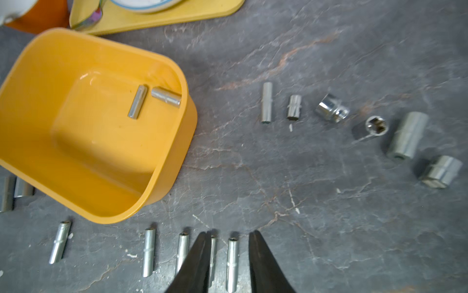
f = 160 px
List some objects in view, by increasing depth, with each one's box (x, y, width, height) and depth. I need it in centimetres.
1. silver metal socket: [386, 112, 43, 50]; 16.3 cm
2. silver metal socket: [352, 116, 36, 25]; 17.0 cm
3. silver metal socket: [315, 93, 35, 30]; 17.6 cm
4. silver metal socket: [226, 238, 13, 55]; 17.9 cm
5. silver metal socket: [175, 232, 14, 43]; 18.5 cm
6. silver metal socket: [287, 94, 15, 27]; 19.1 cm
7. silver metal socket: [142, 228, 14, 49]; 19.1 cm
8. silver metal socket: [262, 82, 11, 42]; 20.0 cm
9. silver metal socket: [49, 221, 22, 43]; 21.3 cm
10. silver metal socket: [151, 87, 30, 21]; 21.8 cm
11. silver metal socket: [128, 85, 20, 34]; 23.1 cm
12. yellow plastic bin: [0, 29, 197, 195]; 25.0 cm
13. yellow tray: [69, 0, 176, 35]; 28.0 cm
14. metal spoon: [71, 0, 32, 30]; 28.6 cm

